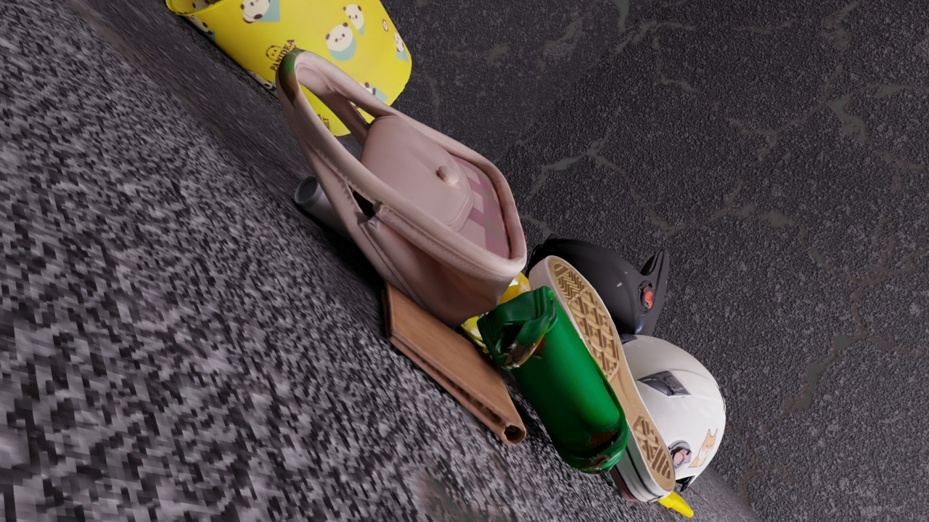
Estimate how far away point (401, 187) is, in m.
0.49
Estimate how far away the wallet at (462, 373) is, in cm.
45.2
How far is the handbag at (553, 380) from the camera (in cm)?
51.1
